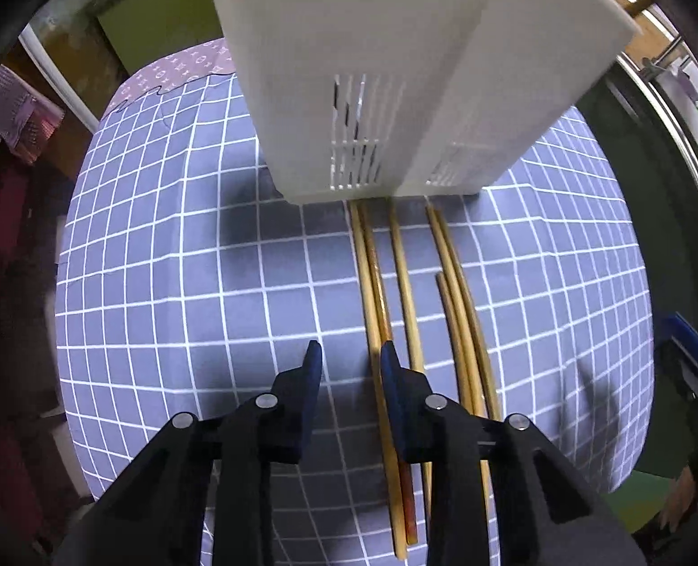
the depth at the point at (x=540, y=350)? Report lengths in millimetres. Close to 153 millimetres.
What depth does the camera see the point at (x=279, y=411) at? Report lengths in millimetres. 77 millimetres, roughly.
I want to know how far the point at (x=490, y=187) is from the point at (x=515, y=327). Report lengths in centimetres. Around 10.1 centimetres.
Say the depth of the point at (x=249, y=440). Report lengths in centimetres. Approximately 6.3 centimetres.
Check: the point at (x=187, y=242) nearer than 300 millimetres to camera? yes
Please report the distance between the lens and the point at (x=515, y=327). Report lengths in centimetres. Approximately 15.5 centimetres.
